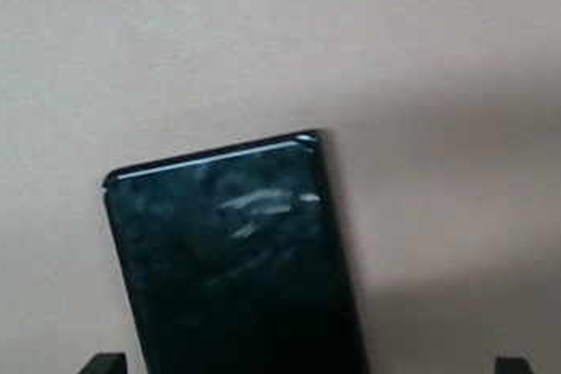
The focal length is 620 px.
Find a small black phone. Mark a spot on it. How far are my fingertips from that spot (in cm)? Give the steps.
Where the fingertips would meet: pixel (316, 373), depth ≈ 16.4 cm
Small black phone: pixel (227, 233), depth ≈ 19.9 cm
Ahead = object depth − fingertip depth = 19.9 − 16.4 = 3.5 cm
Right of the fingertips ≈ -3.1 cm
Down from the fingertips ≈ -3.2 cm
Total distance = √(ahead² + right² + down²) = √(3.5² + (-3.1)² + (-3.2)²) = 5.7 cm
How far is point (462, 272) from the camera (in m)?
0.205
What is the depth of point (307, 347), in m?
0.203
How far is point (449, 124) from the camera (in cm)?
19.9
